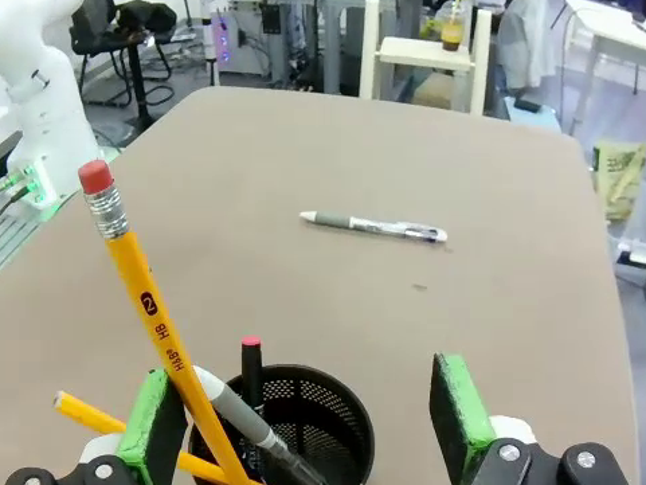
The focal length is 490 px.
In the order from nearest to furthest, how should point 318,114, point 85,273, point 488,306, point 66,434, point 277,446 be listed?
1. point 277,446
2. point 66,434
3. point 488,306
4. point 85,273
5. point 318,114

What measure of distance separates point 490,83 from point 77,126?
1.88m

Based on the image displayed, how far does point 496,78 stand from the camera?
260.5 cm

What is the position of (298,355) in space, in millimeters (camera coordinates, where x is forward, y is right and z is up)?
(354, -18, -83)

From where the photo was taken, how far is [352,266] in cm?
42.8

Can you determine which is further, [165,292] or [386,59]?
[386,59]

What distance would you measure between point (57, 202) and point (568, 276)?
733 millimetres

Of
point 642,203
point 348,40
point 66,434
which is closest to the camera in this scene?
point 66,434

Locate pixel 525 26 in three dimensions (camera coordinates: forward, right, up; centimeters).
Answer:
(265.7, 127.0, 135.1)

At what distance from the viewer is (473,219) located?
1.580 ft

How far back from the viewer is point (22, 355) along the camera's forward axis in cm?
34.5

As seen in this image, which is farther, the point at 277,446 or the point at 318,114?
the point at 318,114

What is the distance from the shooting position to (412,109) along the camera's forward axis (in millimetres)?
684

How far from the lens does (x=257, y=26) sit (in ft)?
8.69

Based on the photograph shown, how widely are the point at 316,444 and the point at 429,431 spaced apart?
0.09 m

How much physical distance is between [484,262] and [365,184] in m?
0.16

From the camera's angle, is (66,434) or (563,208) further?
(563,208)

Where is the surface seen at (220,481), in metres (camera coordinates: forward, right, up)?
(0.187, -0.043, -0.101)

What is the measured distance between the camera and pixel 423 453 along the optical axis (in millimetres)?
291

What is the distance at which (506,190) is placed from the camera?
52.5 cm

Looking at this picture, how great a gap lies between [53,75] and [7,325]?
42.6 centimetres

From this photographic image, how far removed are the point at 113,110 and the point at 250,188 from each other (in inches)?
95.18

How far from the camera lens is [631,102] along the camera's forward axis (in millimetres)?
3104
